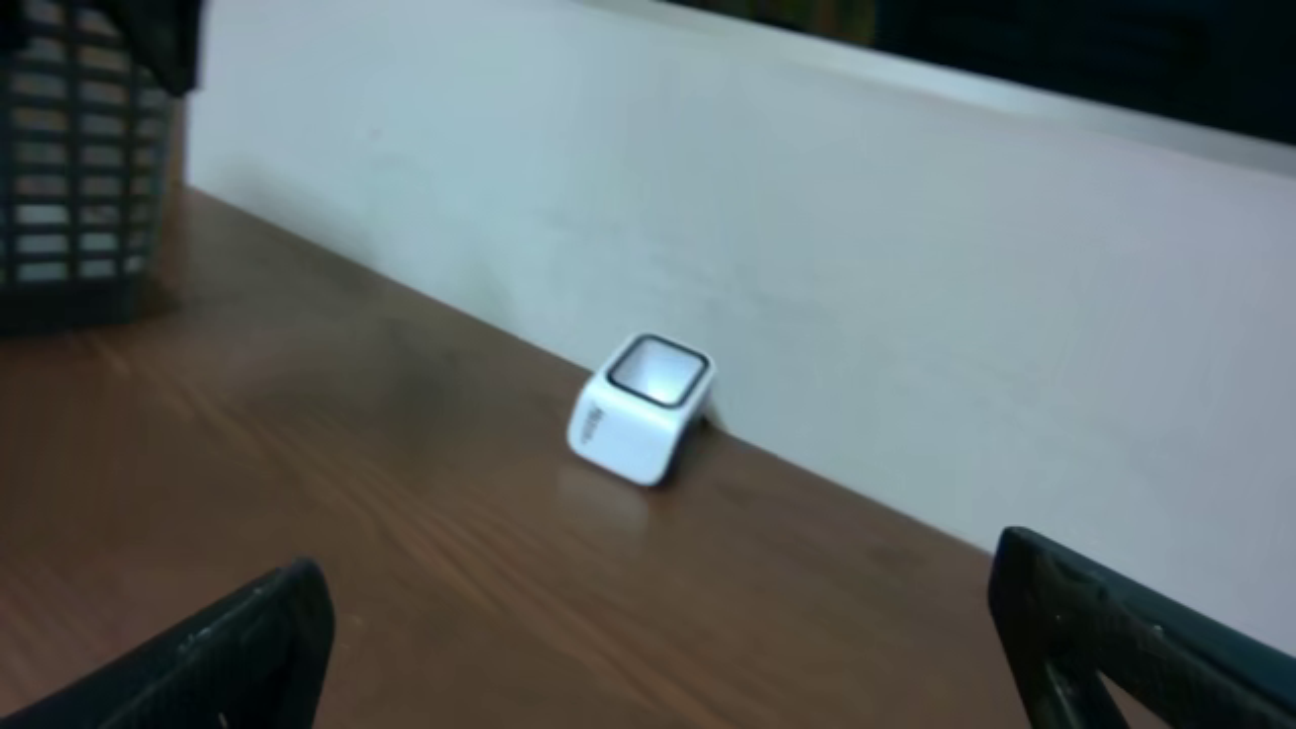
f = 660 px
the white barcode scanner grasp width	0.090 m
